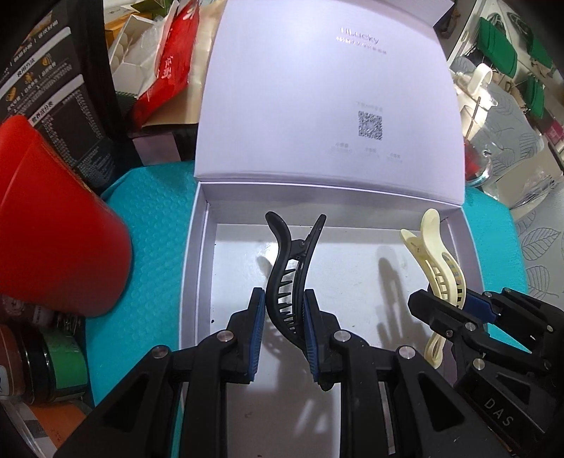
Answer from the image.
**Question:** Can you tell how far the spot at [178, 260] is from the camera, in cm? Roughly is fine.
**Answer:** 16 cm

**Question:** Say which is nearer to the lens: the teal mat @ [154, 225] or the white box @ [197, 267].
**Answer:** The white box

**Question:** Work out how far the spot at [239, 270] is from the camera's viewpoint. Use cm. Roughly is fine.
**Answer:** 16 cm

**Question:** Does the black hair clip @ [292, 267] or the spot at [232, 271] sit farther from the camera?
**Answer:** The spot at [232, 271]

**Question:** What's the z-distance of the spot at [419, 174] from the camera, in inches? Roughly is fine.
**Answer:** 5 in

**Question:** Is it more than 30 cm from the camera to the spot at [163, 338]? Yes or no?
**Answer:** No

